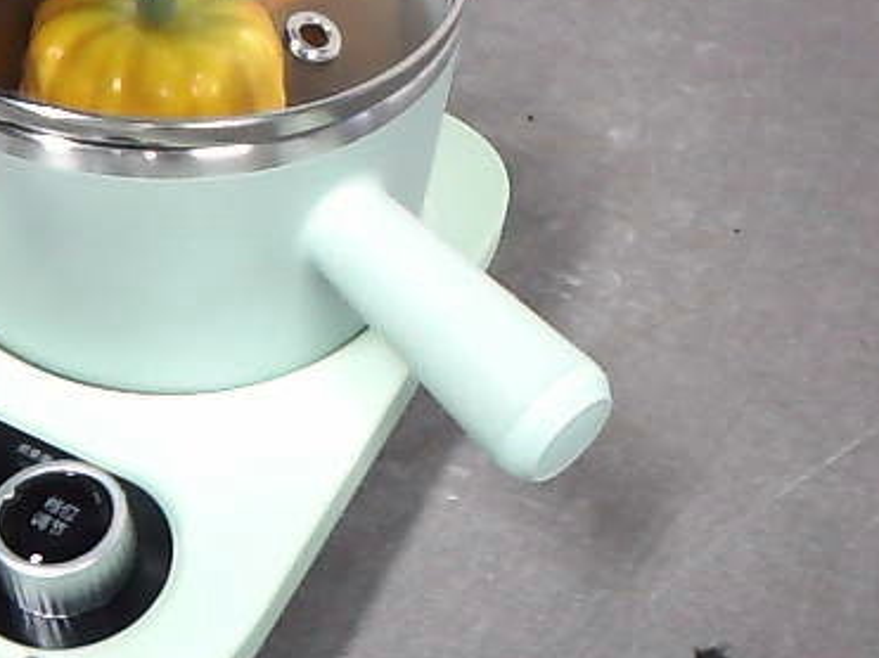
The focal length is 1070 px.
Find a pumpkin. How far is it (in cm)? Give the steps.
Location: (157, 48)
Edge pixels: (29, 41), (280, 41)
Size in pixels = 280 − 29 = 251 px
Physical size ≈ 7.3 cm
Depth = focal length × physical size ÷ size in pixels = 1070 × 7.3 ÷ 251 = 31.1 cm
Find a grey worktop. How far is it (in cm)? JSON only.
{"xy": [820, 344], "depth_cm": 41.1}
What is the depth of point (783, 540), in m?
0.357
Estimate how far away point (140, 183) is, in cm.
23.9
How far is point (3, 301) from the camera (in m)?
0.287
